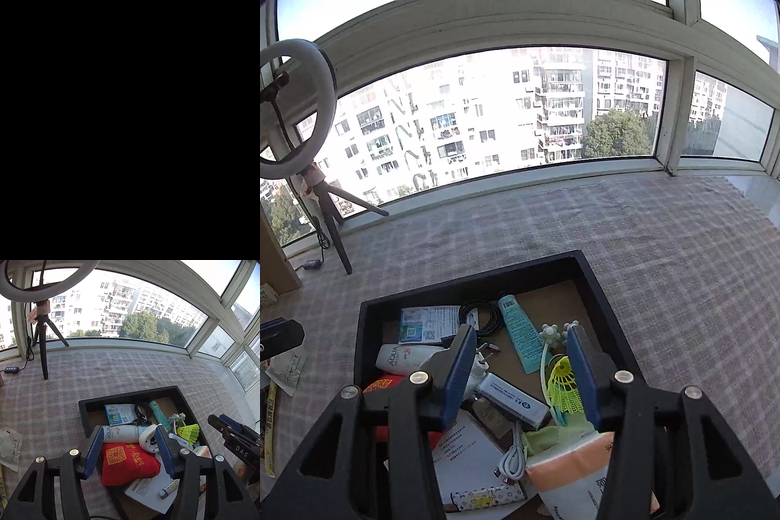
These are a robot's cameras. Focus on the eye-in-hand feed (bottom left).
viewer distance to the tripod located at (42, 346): 0.25 metres.
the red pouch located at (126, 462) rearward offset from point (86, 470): 0.13 metres.
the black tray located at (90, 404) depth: 0.27 metres.
